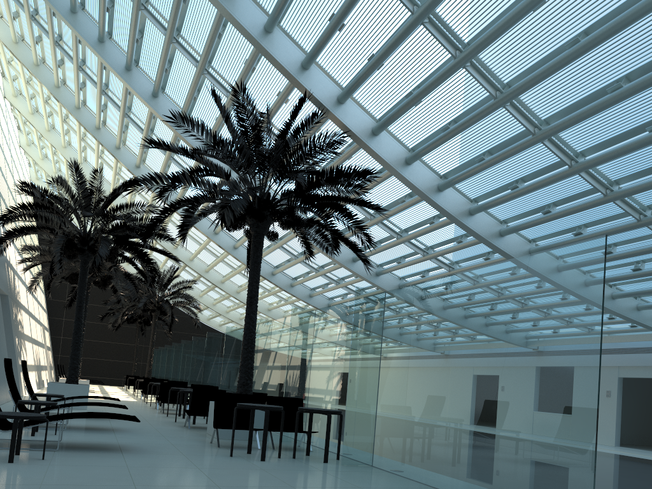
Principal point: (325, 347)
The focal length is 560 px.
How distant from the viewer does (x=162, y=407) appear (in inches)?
622

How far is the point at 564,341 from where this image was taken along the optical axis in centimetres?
516

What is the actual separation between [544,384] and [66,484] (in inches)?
182

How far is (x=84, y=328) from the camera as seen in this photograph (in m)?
20.5

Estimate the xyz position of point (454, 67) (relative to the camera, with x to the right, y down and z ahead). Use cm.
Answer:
(211, -461, 914)

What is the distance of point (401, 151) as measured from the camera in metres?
12.0

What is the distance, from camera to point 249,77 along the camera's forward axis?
43.0 feet

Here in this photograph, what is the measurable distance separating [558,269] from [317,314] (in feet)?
20.1

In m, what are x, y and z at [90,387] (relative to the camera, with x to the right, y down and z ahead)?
(-13.52, 2.28, 31.90)

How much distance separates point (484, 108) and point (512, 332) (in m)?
5.55

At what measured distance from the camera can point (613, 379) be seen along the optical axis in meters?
18.3

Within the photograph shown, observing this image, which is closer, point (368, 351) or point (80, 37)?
point (368, 351)

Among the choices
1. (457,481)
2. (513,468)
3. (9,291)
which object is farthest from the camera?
(9,291)

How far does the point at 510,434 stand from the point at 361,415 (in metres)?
2.89

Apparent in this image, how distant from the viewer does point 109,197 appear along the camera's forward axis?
14791 mm

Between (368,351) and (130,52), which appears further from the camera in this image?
(130,52)

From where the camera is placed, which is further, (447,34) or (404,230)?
(404,230)

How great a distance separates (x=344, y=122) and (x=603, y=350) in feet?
41.1

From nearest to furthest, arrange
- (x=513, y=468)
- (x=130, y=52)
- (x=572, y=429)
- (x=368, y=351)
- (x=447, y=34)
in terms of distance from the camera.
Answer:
(x=572, y=429) → (x=513, y=468) → (x=368, y=351) → (x=447, y=34) → (x=130, y=52)

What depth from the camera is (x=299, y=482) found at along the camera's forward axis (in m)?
6.39

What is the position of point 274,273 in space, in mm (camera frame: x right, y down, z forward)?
(-2146, -3112, 23242)

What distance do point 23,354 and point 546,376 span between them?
19.6 m

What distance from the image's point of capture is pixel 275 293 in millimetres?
25956
